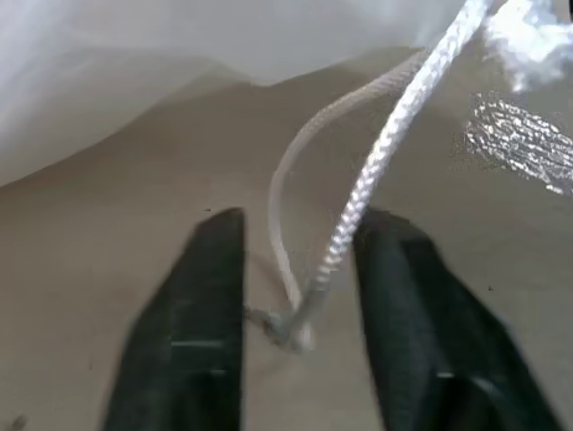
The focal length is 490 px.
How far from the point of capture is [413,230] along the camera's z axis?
0.282 feet

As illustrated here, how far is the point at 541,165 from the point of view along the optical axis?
19.6 cm

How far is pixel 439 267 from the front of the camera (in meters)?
0.078

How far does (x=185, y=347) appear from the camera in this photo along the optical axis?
2.52 inches

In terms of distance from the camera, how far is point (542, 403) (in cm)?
6.6

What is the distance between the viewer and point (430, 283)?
2.91 inches

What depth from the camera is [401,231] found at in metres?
0.085

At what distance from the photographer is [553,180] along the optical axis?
0.192 metres

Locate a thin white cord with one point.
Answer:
(387, 142)
